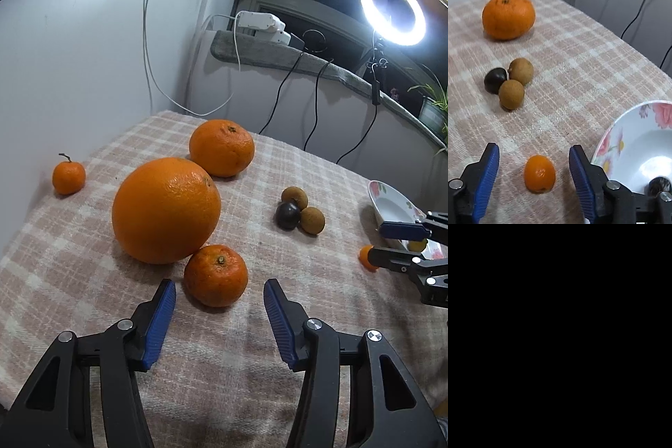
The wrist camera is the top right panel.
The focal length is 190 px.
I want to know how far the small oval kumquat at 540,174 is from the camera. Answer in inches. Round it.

Estimated at 5 in.

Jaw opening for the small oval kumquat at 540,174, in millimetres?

The small oval kumquat at 540,174: about 24 mm.

